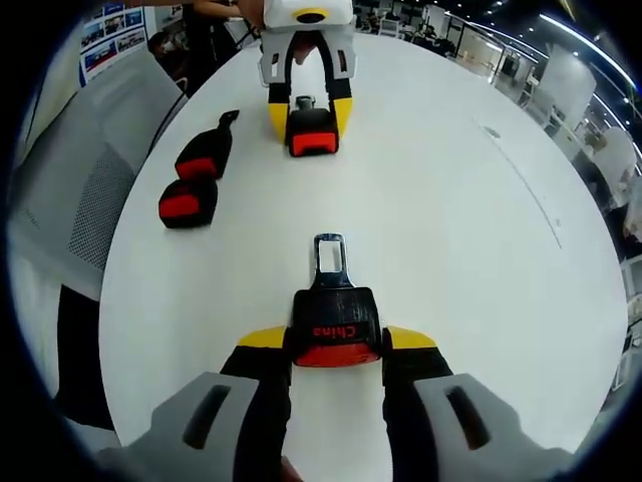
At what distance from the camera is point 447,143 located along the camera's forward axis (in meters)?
0.251

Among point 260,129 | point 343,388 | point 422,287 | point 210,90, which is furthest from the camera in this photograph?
point 210,90

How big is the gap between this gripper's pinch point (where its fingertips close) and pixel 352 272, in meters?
0.049

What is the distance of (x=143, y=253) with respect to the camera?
14.9 cm

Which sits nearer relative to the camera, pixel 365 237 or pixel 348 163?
pixel 365 237

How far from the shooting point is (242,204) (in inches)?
7.05

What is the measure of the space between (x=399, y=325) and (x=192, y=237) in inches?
7.13

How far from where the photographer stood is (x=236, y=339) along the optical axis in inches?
4.83

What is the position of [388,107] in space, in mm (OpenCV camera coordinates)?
(99, -214, 286)

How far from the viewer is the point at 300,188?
0.624ft

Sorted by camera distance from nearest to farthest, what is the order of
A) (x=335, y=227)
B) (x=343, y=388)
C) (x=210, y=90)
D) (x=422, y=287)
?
(x=343, y=388) < (x=422, y=287) < (x=335, y=227) < (x=210, y=90)

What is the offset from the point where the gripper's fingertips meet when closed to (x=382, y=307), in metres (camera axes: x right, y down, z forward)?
(0.034, -0.016, 0.013)

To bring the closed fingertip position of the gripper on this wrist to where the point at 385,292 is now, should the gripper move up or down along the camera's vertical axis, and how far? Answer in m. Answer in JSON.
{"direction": "up", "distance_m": 0.025}

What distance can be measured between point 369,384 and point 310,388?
1.48 inches

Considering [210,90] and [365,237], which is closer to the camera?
[365,237]

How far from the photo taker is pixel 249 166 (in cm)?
20.5

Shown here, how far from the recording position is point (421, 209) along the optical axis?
0.603ft

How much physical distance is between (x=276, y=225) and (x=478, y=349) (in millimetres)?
194

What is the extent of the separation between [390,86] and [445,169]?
25.9cm

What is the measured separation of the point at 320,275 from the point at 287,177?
106 mm

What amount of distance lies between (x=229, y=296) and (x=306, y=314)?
0.061m

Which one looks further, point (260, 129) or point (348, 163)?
point (260, 129)

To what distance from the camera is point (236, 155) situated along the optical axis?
215 millimetres

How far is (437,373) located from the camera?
0.062 meters

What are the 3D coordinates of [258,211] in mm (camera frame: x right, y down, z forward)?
(-59, -25, 175)

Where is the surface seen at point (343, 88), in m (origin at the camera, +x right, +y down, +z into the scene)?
(0.017, -0.157, 0.180)

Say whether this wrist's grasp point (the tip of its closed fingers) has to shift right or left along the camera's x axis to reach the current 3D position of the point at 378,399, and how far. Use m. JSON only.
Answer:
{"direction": "right", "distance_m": 0.029}
